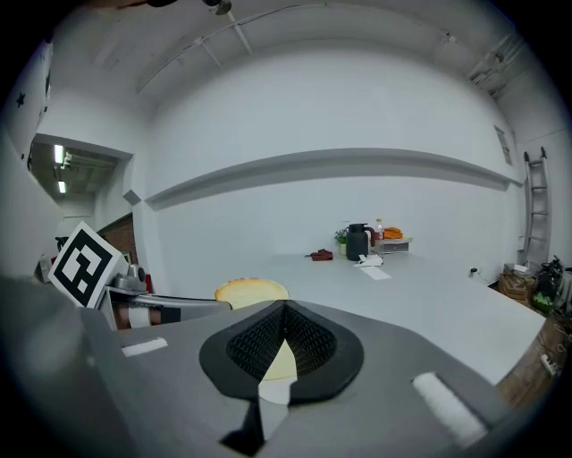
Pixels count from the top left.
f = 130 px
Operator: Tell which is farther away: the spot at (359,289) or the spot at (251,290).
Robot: the spot at (359,289)
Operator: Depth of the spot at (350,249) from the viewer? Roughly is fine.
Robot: 734 millimeters
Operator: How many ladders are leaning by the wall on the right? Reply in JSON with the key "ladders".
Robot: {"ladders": 1}
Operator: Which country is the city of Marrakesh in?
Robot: Marrakesh is in Morocco.
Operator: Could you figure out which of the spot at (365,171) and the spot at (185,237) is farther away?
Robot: the spot at (185,237)
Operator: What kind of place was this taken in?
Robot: A white-walled indoor workspace
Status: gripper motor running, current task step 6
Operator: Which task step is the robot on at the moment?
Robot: The robot is on task step 6.
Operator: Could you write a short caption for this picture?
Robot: A gripper's-eye view across a pale table with a few items near a plain white wall.
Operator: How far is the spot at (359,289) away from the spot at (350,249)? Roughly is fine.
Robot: 344 millimeters
